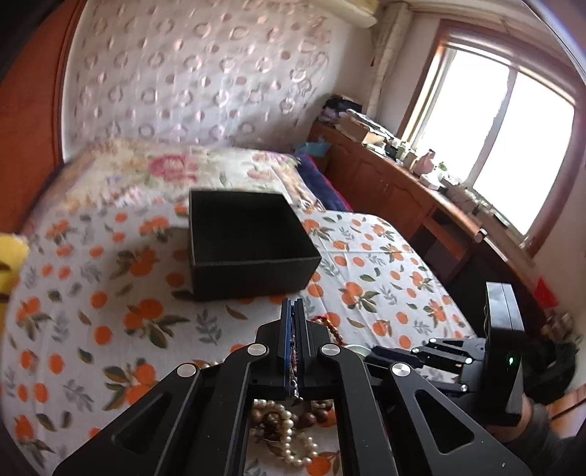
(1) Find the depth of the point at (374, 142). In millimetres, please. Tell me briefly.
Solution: 1617 millimetres, roughly.
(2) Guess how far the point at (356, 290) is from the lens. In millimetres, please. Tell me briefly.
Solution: 292 millimetres.
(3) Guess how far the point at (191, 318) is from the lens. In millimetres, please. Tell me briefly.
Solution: 192 millimetres from the camera.
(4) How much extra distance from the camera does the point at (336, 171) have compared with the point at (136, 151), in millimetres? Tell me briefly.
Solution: 931 millimetres behind.
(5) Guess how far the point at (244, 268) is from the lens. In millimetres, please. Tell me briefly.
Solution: Its depth is about 194 millimetres.
